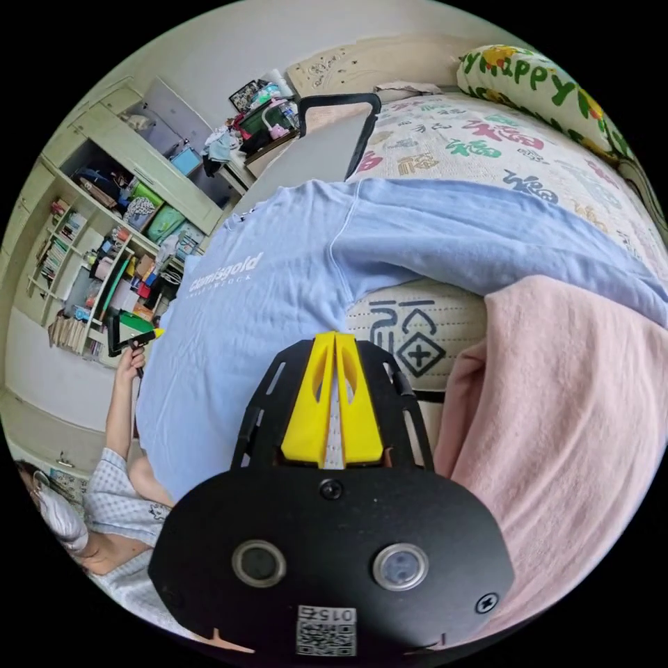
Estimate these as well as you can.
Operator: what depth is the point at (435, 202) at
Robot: In camera coordinates, the point at (435, 202) has a depth of 196 mm.
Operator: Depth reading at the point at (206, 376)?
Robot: In this image, the depth of the point at (206, 376) is roughly 248 mm.
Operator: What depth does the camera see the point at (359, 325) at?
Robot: The point at (359, 325) is at a depth of 186 mm.
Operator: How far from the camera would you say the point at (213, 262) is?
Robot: The camera sees the point at (213, 262) at a depth of 402 mm.
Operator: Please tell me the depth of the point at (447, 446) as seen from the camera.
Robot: The camera sees the point at (447, 446) at a depth of 102 mm.
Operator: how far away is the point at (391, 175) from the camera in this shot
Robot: The point at (391, 175) sits 258 mm from the camera.
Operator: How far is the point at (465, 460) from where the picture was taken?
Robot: The depth of the point at (465, 460) is 79 mm.
